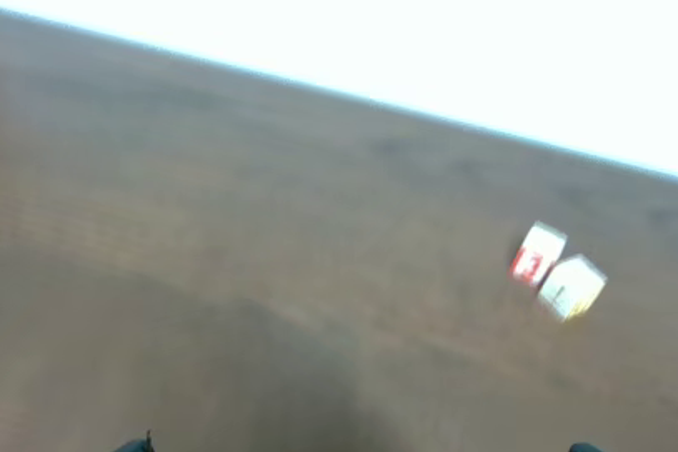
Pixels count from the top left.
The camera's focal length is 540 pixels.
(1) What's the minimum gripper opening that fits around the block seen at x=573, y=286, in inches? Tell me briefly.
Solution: Width-wise, the block seen at x=573, y=286 comes in at 1.8 in.
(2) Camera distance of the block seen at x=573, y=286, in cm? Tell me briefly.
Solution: The block seen at x=573, y=286 is at a depth of 40.7 cm.
